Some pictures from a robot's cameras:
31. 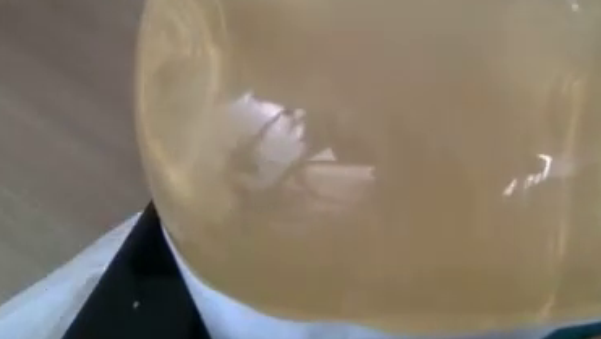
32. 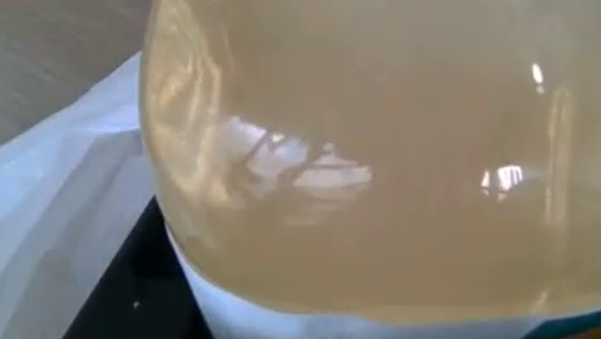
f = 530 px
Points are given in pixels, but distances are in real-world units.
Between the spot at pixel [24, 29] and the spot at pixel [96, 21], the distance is 40 mm.
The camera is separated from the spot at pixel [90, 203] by 226 mm.
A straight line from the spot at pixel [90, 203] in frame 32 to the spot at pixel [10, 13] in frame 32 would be 161 mm long.
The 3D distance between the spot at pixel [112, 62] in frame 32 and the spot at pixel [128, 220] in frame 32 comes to 111 mm.
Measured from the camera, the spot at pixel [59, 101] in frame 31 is 510 mm away.
